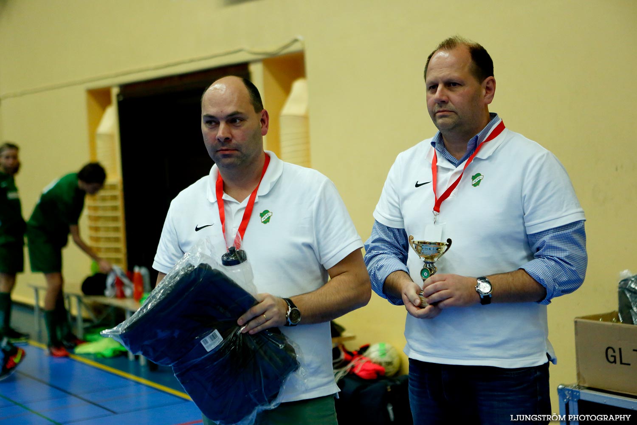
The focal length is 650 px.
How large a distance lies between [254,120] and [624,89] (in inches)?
90.9

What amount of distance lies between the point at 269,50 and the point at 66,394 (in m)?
3.23

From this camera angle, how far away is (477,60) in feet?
6.86

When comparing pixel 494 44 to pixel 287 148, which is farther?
pixel 287 148

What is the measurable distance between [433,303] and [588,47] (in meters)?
2.29

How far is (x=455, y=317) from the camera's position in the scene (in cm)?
208

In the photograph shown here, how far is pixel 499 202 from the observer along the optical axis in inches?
78.9

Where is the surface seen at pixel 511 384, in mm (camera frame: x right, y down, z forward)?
(583, 519, 1977)

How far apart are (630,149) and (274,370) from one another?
8.27 feet

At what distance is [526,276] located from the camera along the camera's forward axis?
6.44 feet

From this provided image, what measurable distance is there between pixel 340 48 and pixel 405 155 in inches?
115

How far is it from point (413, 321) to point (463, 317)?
19 cm

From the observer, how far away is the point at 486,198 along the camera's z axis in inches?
79.8

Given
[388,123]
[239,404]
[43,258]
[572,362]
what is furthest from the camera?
[43,258]

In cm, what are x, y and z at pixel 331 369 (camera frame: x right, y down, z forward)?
(4, 50, 207)

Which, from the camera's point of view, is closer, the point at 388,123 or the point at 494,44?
the point at 494,44

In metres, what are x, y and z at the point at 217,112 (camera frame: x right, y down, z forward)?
(-0.31, -0.31, 2.02)

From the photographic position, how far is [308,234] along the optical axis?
79.0 inches

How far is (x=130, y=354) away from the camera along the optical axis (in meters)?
6.30

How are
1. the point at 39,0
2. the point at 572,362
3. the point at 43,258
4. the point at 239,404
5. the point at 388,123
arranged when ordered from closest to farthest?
the point at 239,404 < the point at 572,362 < the point at 388,123 < the point at 43,258 < the point at 39,0

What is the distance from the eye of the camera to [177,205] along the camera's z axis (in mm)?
2182

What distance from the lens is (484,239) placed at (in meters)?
2.02

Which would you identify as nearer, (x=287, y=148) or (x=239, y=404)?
(x=239, y=404)
